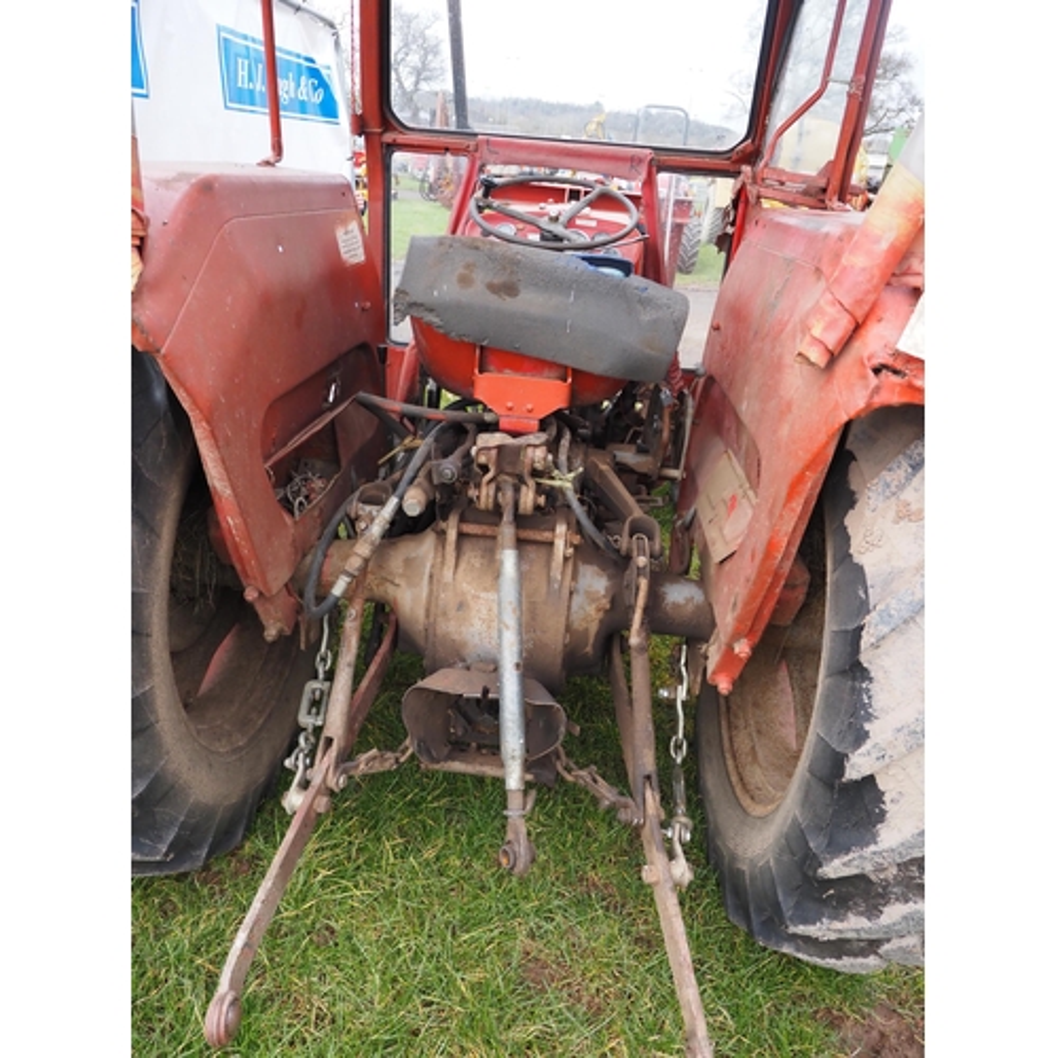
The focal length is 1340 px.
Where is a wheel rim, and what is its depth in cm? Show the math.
Pixel: (775, 703)
Endpoints: (745, 809), (817, 538)
Apparent size = sqrt((817 - 745)**2 + (809 - 538)**2) = 280 px
Physical size ~ 54.5 cm
Distance = focal length * physical size / apparent size = 1340 * 54.5 / 280 = 260.8 cm
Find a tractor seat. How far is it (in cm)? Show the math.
Pixel: (534, 316)
Endpoints: (394, 295), (680, 337)
Apparent size = sqrt((680 - 394)**2 + (337 - 295)**2) = 289 px
Physical size ~ 48.4 cm
Distance = focal length * physical size / apparent size = 1340 * 48.4 / 289 = 224.4 cm
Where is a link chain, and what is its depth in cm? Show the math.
Pixel: (678, 758)
Endpoints: (678, 847), (684, 644)
Apparent size = sqrt((684 - 678)**2 + (847 - 644)**2) = 203 px
Physical size ~ 35.2 cm
Distance = focal length * physical size / apparent size = 1340 * 35.2 / 203 = 232.4 cm
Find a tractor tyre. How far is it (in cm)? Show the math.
Pixel: (832, 728)
Endpoints: (803, 957), (883, 411)
Apparent size = sqrt((883 - 803)**2 + (957 - 411)**2) = 552 px
Physical size ~ 85.5 cm
Distance = focal length * physical size / apparent size = 1340 * 85.5 / 552 = 207.6 cm
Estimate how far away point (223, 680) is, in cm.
269.5
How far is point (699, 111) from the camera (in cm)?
322.7
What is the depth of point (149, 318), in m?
1.963
